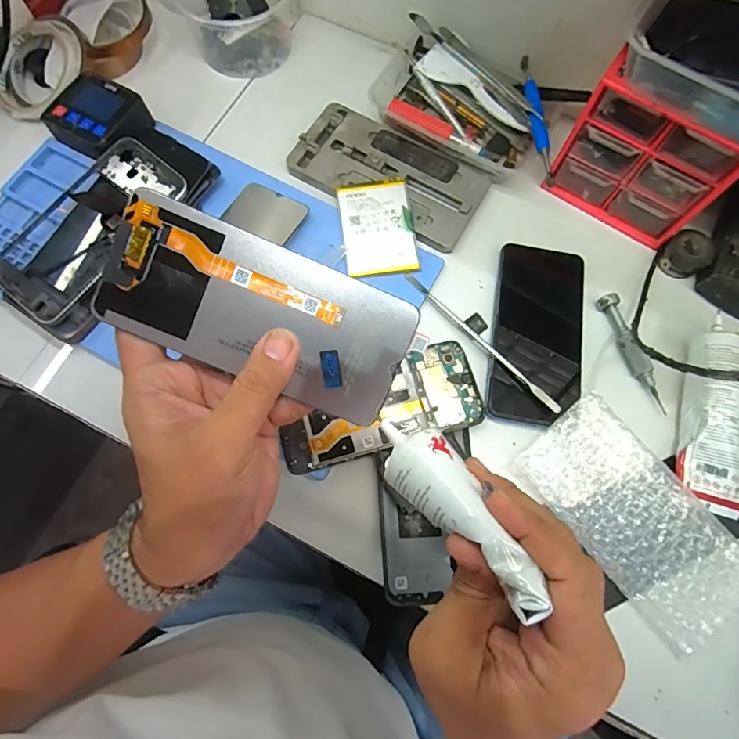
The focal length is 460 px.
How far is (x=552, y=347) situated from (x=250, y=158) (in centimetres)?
33.3

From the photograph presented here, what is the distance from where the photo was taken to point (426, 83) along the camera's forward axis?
447 mm

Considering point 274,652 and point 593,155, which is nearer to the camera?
point 274,652

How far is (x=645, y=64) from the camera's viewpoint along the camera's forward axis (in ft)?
1.062

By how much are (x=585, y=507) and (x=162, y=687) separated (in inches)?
12.41

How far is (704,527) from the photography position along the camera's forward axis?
338 mm

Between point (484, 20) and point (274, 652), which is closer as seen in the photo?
point (274, 652)

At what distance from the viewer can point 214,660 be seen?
32.7cm

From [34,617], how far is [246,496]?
0.515 feet

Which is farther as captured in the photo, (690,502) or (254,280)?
(690,502)

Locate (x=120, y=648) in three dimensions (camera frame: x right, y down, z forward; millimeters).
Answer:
(-153, 171, 284)

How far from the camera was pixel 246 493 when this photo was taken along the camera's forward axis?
0.720 feet

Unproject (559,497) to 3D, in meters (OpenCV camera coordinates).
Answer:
(0.145, 0.097, 0.357)

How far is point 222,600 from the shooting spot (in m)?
0.467

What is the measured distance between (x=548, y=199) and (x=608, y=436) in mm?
230

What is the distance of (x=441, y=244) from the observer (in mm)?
416

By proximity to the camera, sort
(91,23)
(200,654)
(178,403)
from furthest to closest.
(91,23), (200,654), (178,403)

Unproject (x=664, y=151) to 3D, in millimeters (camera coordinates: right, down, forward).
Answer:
(231, -171, 366)

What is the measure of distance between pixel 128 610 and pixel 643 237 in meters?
0.494

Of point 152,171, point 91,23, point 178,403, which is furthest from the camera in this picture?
point 91,23

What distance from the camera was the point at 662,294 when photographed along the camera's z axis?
42.3cm

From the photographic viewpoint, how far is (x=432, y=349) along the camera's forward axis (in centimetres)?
38.1

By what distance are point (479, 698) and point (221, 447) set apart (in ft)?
0.490
